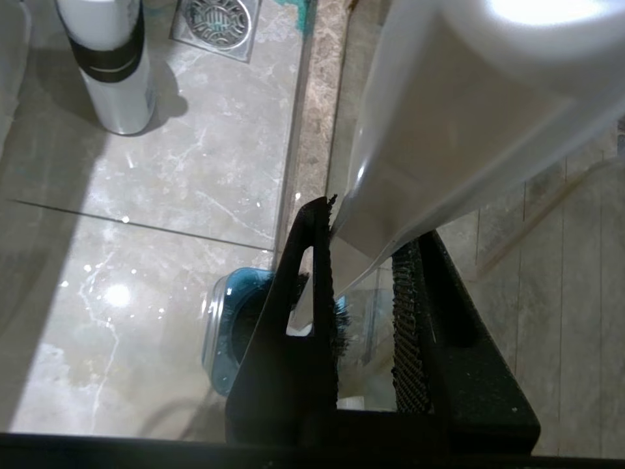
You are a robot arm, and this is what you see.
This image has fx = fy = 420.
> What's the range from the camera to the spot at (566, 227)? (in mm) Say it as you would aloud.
six hundred sixty millimetres
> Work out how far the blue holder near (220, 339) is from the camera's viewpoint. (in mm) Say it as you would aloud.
three hundred twenty-five millimetres
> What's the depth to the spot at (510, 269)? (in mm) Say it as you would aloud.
six hundred eighteen millimetres
